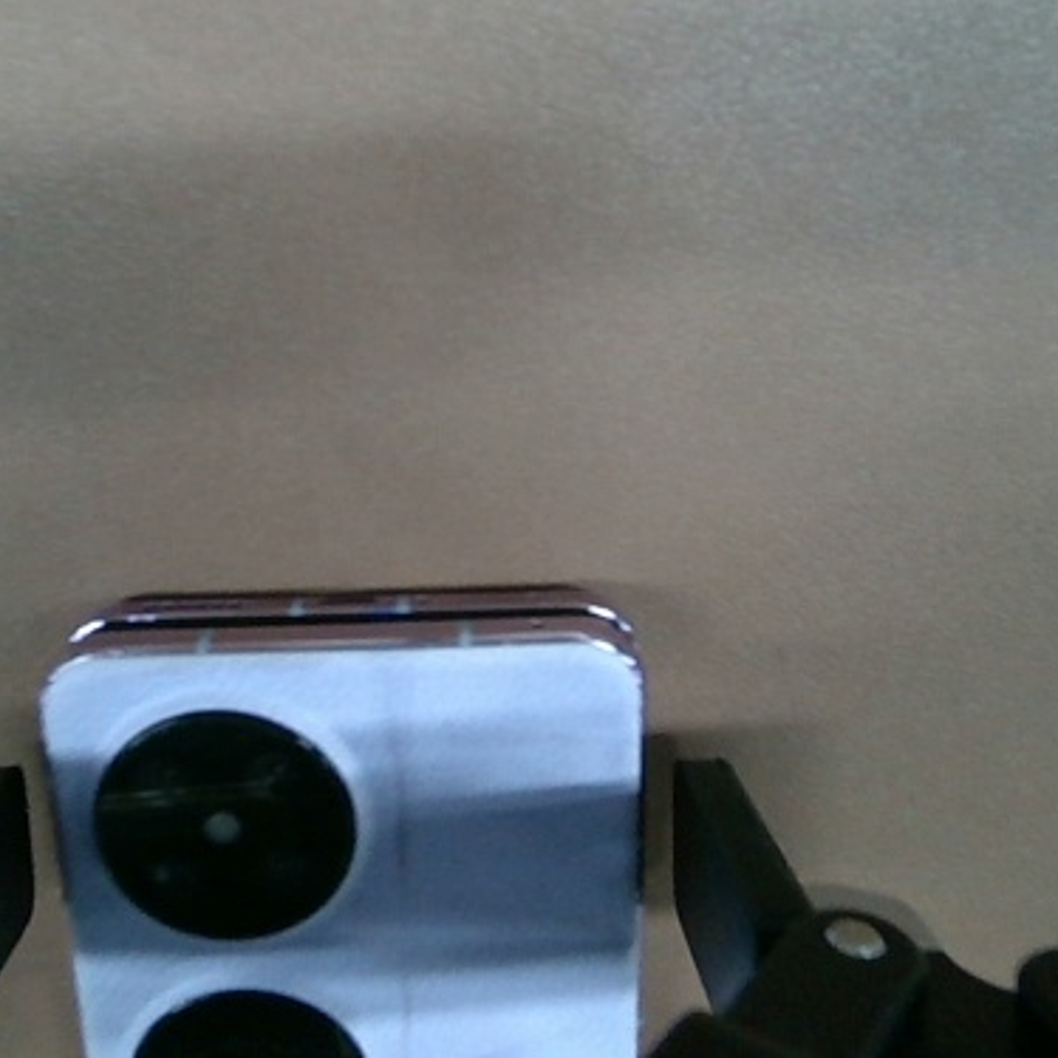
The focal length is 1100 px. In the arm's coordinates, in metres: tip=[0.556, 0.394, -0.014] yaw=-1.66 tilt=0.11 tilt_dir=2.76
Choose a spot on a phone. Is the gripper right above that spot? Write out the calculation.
Phone: at (340, 818)
Spot straight below the gripper: (353, 782)
Gap right in the image ≈ 0.002 m
Gap up in the image ≈ 0.014 m (measured in the arm's xy plane; from this camera angle, the point appears below the landing spot)
Image right, in the arm's axes = (cos(yaw), sin(yaw)) = (cos(-1.66), sin(-1.66)) = (-0.089, -0.996)
Image up, in the arm's axes = (-sin(yaw), cos(yaw)) = (0.996, -0.089)
Move = gap right · image right + gap up · image up = 0.002 · (-0.089, -0.996) + 0.014 · (0.996, -0.089) = (0.014, -0.003) m
Target = tip + move = (0.556, 0.394) + (0.014, -0.003) = (0.570, 0.391) m
Length of the move = √(0.014² + (-0.003)²) = 0.014 m
Lined up (within 0.02 m)? 0.014 < 0.02, so yes
